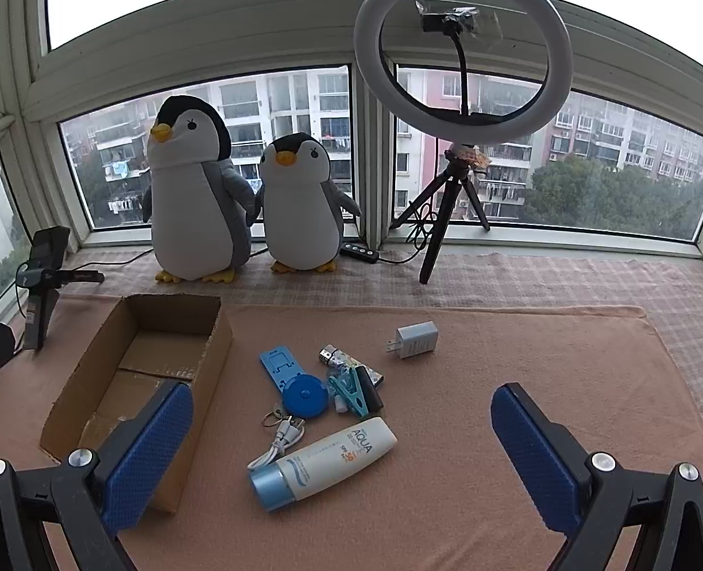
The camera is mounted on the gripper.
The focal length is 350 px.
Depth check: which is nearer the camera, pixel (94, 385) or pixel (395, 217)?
Pixel (94, 385) sits closer.

